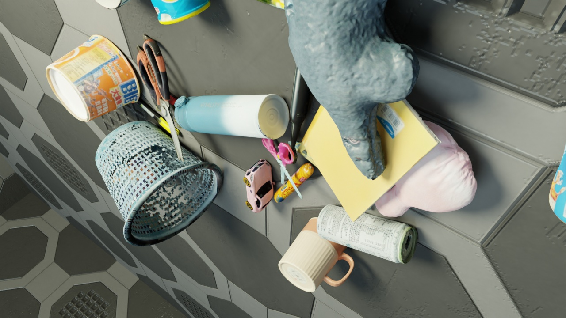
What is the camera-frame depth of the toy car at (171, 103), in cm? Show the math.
Opposite edges: (170, 94), (175, 127)
True size across the view ~ 6.4 cm
Apparent size = sqrt((175 - 170)**2 + (127 - 94)**2) = 33 px
Focal length ~ 410 px
Distance = focal length * true size / apparent size = 410 * 6.4 / 33 = 79.5 cm
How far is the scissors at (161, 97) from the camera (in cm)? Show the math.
Opposite edges: (143, 36), (182, 161)
True size across the view ~ 23.4 cm
Apparent size = sqrt((182 - 143)**2 + (161 - 36)**2) = 131 px
Distance = focal length * true size / apparent size = 410 * 23.4 / 131 = 73.2 cm
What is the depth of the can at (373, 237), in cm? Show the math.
Opposite edges: (317, 216), (414, 248)
True size across the view ~ 15.7 cm
Apparent size = sqrt((414 - 317)**2 + (248 - 216)**2) = 102 px
Distance = focal length * true size / apparent size = 410 * 15.7 / 102 = 63.1 cm
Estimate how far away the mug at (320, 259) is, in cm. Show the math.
Opposite edges: (296, 237), (342, 284)
True size across the view ~ 11.6 cm
Apparent size = sqrt((342 - 296)**2 + (284 - 237)**2) = 66 px
Distance = focal length * true size / apparent size = 410 * 11.6 / 66 = 72.1 cm
